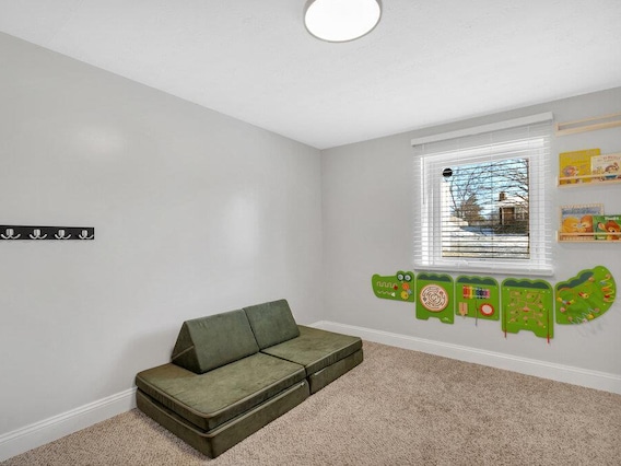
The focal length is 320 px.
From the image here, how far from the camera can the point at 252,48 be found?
196cm

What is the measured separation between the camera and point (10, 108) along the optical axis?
177cm

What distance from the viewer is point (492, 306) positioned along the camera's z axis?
308 cm

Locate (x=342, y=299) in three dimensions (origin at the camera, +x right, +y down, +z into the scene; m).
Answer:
(0.40, 0.84, 4.06)

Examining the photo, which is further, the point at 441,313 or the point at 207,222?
the point at 441,313

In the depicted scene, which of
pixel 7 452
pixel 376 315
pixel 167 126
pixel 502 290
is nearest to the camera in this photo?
pixel 7 452

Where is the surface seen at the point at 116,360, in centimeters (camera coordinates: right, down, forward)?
(-138, 90, 219)

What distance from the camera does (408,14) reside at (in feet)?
5.56

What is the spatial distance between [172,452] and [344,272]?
105 inches

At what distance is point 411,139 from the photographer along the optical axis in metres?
3.52

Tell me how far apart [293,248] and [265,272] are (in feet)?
1.74

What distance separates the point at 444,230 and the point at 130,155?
9.84 ft

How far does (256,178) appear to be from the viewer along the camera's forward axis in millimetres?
3320

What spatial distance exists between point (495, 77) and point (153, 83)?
2550mm

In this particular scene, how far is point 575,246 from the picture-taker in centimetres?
271

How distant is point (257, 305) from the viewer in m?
3.03

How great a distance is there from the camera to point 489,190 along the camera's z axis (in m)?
3.16

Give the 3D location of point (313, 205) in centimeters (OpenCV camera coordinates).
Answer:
(3, -36, 410)

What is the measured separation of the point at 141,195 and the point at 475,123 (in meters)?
3.10

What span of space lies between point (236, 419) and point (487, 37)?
8.83 feet

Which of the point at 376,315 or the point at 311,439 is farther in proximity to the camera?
the point at 376,315

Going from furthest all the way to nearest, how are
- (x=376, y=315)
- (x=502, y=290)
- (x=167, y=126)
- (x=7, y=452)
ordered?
(x=376, y=315), (x=502, y=290), (x=167, y=126), (x=7, y=452)

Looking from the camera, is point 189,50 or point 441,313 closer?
point 189,50
